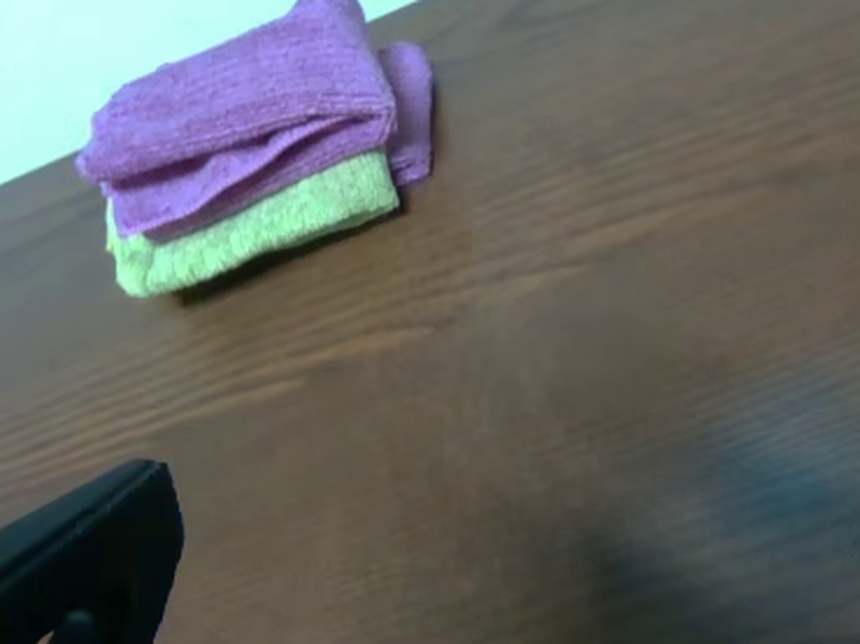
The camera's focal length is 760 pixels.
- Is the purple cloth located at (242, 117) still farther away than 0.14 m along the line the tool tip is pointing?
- Yes
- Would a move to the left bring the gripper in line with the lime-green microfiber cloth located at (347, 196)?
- Yes
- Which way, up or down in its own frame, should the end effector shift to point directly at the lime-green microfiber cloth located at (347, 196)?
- Down
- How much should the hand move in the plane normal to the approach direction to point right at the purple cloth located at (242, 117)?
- Left by 12.8 cm and down by 3.5 cm
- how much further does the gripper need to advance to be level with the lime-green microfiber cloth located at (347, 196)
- ~27.6 cm
